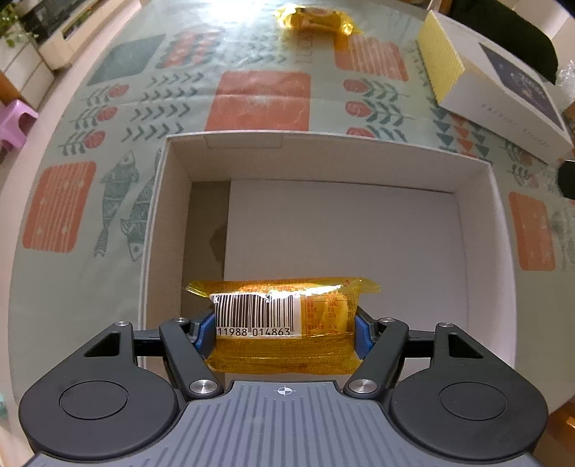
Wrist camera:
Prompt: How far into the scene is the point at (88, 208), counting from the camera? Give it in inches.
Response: 8.4 in

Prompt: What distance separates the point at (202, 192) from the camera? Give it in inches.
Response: 8.4 in

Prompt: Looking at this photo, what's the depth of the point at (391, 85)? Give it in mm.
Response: 268 mm

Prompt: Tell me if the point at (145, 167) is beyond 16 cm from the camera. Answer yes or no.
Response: Yes

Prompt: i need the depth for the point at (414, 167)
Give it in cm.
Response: 19.1 cm

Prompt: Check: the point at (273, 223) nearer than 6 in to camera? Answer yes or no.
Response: No

